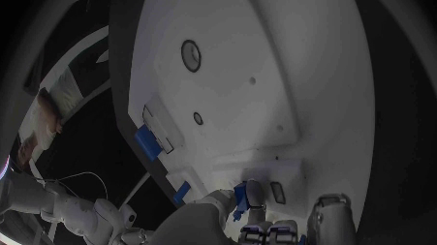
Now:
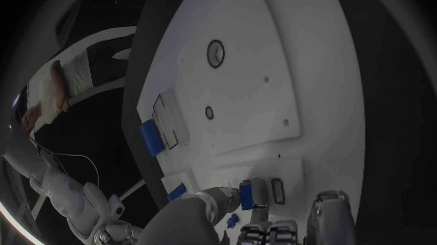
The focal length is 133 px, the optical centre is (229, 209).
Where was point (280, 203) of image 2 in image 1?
[281, 203]
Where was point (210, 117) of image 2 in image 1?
[200, 123]
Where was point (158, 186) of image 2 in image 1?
[165, 181]
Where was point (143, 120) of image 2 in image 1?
[137, 125]
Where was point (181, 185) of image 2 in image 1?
[185, 183]
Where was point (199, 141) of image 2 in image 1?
[194, 143]
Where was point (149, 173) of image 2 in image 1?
[154, 170]
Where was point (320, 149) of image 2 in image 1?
[320, 152]
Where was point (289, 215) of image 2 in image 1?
[290, 214]
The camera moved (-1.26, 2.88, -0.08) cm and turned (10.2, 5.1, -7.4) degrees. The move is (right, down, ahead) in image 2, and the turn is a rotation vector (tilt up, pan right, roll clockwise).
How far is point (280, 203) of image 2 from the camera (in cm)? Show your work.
Match in image 1: (281, 203)
Lens distortion: small
Corrected for the turn = (281, 203) rotated by (-10.2, -5.1, 7.4) degrees = (267, 232)
Disparity in y = 232 − 203 = 29 px
Pixels from centre = 232 − 209 = 23 px
Depth = (focal length × move down − pixels from centre × move ahead) / disparity = (133 × 2.88 − 23 × (-0.08)) / 29 = (383.04 − (-1.84)) / 29 = 384.88 / 29 = 13.3 cm
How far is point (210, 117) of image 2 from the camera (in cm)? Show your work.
Match in image 1: (200, 123)
Lens distortion: too large to triangulate
Depth ≈ 13.2 cm
